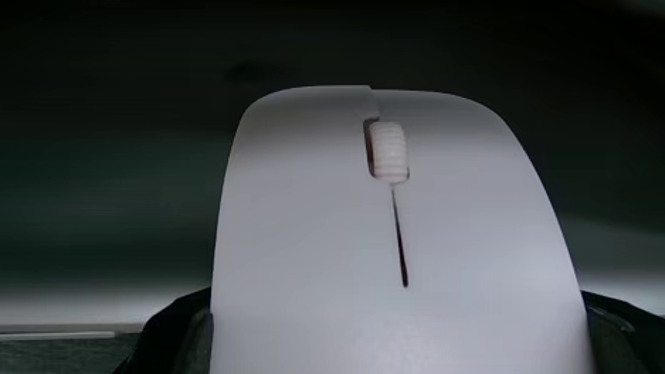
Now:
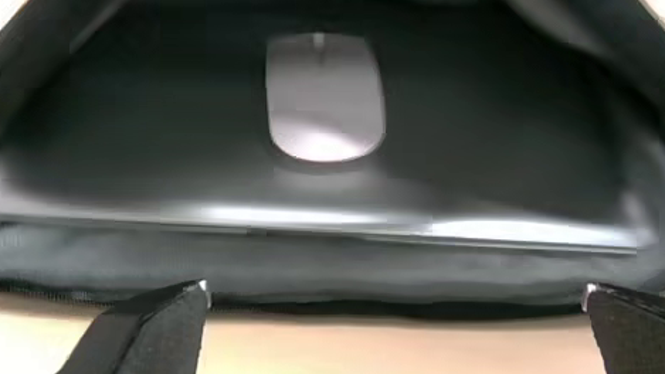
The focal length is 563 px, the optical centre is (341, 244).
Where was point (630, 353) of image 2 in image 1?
on the gripper
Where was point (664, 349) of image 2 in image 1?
on the gripper
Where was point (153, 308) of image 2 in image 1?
on the gripper
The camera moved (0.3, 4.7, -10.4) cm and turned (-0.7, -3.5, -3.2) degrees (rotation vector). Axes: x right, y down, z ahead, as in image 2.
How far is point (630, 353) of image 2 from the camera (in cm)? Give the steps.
Match in image 1: it moves with the camera, so can't triangulate
Depth ~ 8.7 cm
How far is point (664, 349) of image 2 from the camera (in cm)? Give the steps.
Match in image 1: it moves with the camera, so can't triangulate
Depth ~ 7.7 cm
